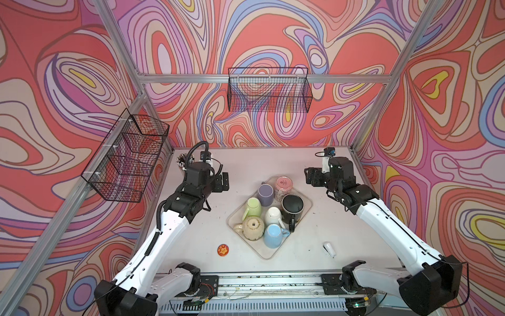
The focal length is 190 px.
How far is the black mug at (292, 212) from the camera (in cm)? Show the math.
Edges: (281, 210), (302, 214)
Actual size ~ 9.2 cm
Size in pixels = sqrt((302 - 281)**2 + (214 - 210)**2) = 21 px
Distance = focal length * actual size / size in pixels = 190 * 9.2 / 21 = 83.2 cm
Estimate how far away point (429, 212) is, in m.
0.738
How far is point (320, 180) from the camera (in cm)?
70.4
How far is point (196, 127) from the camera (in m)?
1.156
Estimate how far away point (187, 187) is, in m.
0.553
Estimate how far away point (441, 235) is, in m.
0.691
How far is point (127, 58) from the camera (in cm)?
82.0
